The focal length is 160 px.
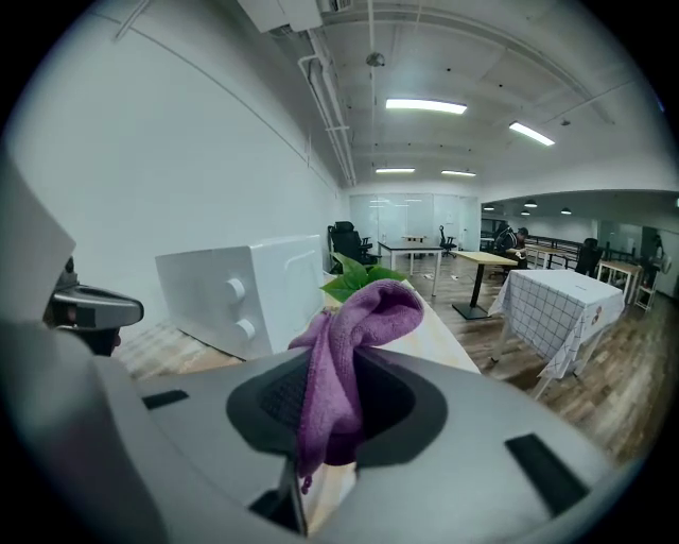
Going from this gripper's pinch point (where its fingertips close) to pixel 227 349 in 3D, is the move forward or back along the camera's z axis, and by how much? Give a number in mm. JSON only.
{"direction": "forward", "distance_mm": 200}

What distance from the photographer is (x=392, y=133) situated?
3.375 meters

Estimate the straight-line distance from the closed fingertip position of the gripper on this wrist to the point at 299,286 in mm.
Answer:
271

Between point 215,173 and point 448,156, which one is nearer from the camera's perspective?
point 215,173

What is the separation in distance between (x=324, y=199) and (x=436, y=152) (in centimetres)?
389.9

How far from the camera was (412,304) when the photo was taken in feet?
0.372

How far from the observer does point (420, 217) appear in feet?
16.064

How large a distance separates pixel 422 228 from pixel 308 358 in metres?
5.836

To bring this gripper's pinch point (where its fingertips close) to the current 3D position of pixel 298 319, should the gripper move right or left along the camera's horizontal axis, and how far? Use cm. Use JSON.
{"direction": "left", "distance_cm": 8.7}

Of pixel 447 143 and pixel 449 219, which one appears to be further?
pixel 449 219

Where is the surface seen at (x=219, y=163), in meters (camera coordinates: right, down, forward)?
(-0.770, -0.685, 0.772)

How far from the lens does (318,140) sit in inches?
104.71

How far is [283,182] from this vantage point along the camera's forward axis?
163.4 cm

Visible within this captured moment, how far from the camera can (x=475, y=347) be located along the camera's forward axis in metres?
1.141

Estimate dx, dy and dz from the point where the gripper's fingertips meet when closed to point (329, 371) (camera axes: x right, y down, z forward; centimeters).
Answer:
(0.2, 0.5, -2.4)

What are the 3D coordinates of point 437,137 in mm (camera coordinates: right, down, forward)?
(2695, -3606, 3214)

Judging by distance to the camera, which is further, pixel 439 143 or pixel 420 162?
pixel 420 162

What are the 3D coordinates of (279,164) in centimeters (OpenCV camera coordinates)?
(-64.8, -115.3, 150.8)

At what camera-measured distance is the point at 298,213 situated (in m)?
2.077

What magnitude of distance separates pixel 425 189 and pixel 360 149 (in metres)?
2.488

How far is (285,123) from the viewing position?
1.490m

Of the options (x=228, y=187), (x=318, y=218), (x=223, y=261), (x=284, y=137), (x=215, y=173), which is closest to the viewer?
(x=223, y=261)

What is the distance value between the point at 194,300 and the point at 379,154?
19.260 ft

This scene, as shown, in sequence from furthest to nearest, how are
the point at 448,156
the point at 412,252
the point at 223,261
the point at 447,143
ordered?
the point at 448,156 → the point at 447,143 → the point at 412,252 → the point at 223,261

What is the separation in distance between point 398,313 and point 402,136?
207.56 inches

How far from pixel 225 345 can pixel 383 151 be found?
566.5 centimetres

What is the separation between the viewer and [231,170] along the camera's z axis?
0.893 m
